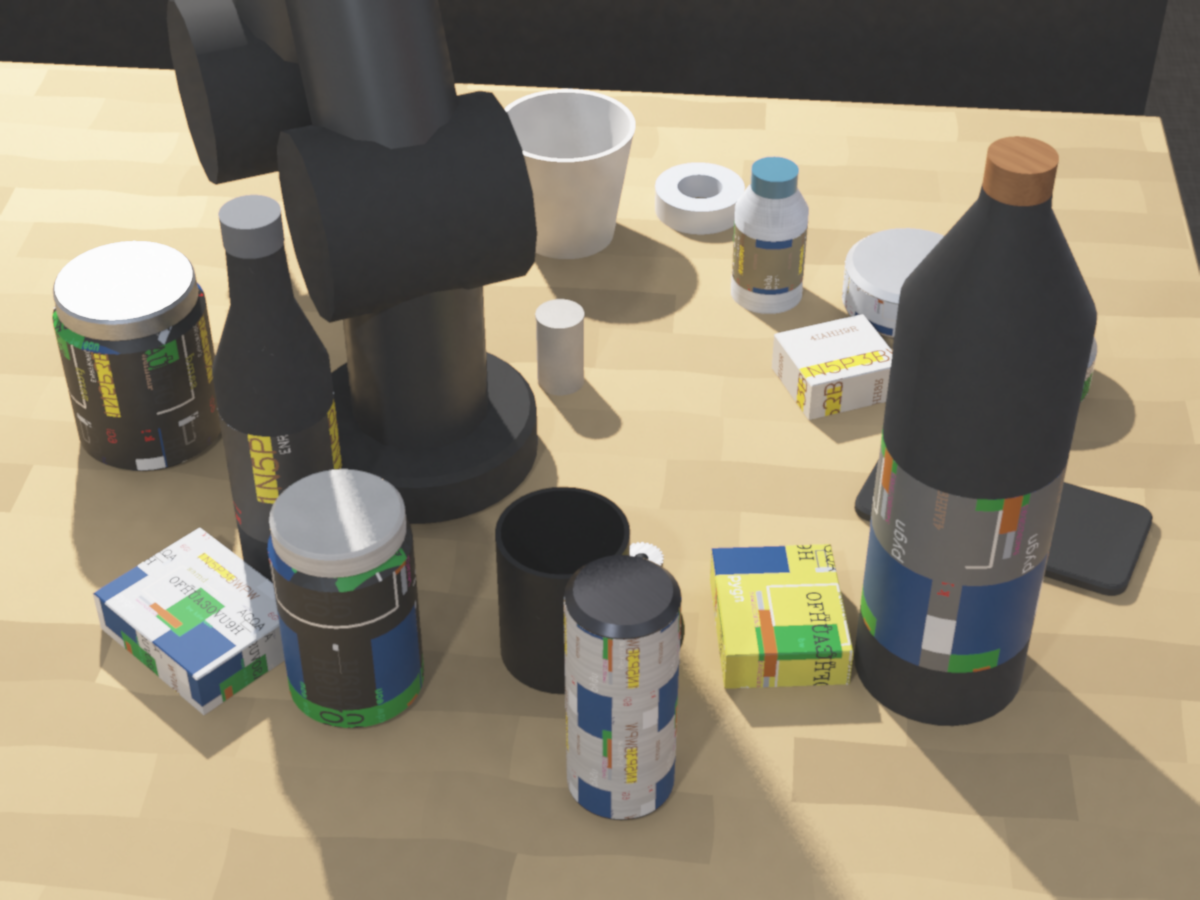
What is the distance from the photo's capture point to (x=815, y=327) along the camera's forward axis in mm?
1186

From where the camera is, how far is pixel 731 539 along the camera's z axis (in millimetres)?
1079

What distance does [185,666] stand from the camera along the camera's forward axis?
967mm

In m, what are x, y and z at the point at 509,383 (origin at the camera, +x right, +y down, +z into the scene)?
(-0.054, -0.039, 1.131)

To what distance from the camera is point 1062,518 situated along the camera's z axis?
1.081 meters

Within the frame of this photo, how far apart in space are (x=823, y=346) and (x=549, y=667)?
1.009ft

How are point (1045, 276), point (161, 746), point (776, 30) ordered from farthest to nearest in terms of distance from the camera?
1. point (776, 30)
2. point (161, 746)
3. point (1045, 276)

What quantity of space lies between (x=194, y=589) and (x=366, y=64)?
289mm

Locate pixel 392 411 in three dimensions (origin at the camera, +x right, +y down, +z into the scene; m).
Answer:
(-0.116, -0.022, 1.070)

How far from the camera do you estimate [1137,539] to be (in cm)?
106.8

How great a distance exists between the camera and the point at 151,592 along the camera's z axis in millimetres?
1007

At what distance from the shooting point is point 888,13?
151.3 cm

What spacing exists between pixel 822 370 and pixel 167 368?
15.19 inches

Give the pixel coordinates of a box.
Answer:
[779,616]

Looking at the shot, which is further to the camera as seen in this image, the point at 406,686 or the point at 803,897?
the point at 406,686

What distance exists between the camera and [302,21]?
97.6cm

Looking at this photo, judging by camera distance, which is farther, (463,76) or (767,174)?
(463,76)

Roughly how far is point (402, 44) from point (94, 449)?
31.9cm
